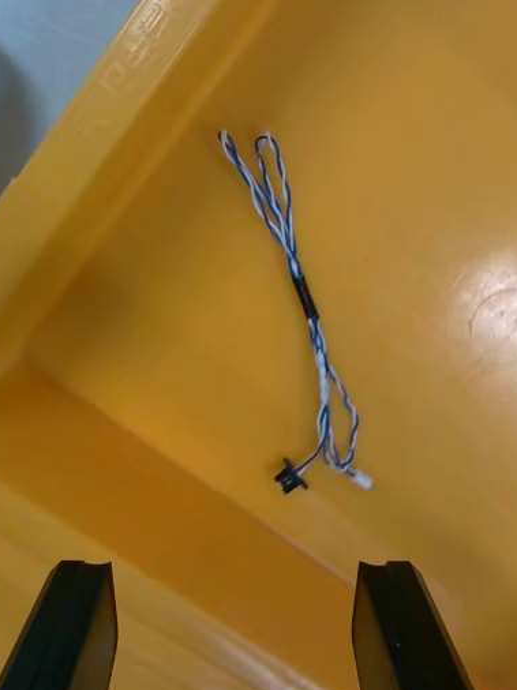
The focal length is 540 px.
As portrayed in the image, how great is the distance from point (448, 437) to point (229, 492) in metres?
0.10

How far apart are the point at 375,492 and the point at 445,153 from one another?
0.14 metres

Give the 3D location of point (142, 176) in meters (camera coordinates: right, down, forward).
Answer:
(-0.044, -0.063, 0.198)

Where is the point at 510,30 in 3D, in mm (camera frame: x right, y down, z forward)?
(91, -114, 191)

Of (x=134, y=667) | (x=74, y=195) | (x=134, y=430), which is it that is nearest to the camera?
(x=74, y=195)

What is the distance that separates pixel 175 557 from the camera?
0.19 m

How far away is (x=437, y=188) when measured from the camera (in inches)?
8.10

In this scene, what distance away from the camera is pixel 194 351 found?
0.22m

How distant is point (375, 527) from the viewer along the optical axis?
0.817 feet

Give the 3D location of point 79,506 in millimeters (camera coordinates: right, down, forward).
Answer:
(-59, 53, 178)

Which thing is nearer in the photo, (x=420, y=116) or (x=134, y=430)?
(x=420, y=116)

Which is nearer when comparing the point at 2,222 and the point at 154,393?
the point at 2,222

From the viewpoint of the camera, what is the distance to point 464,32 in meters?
0.19

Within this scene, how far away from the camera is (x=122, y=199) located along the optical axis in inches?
7.84

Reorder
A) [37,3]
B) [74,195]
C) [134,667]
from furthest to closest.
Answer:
1. [134,667]
2. [37,3]
3. [74,195]

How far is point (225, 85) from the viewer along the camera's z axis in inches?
7.49

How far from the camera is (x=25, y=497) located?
165mm

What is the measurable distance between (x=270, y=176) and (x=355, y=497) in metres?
0.14

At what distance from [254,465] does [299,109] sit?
0.478 ft

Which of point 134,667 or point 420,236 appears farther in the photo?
point 134,667

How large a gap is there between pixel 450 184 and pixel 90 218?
0.441 feet

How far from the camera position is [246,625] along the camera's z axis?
191 millimetres

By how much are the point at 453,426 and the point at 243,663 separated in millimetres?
125
